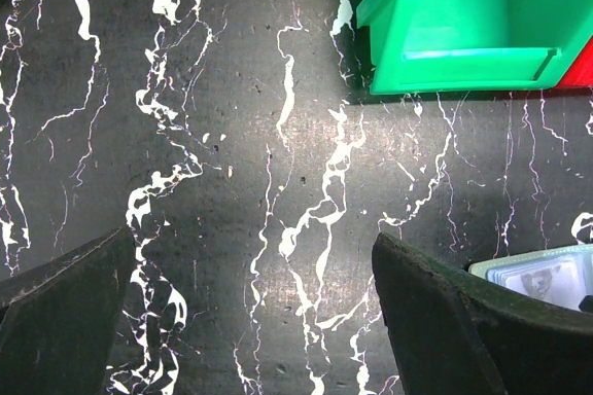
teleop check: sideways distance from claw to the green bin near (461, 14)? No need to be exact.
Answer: 15 centimetres right, more or less.
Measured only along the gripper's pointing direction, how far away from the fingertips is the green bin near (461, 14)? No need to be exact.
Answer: 20 centimetres ahead.
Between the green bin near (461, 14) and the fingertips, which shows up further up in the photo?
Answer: The green bin near (461, 14) is further up in the photo.
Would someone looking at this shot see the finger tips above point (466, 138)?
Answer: No.
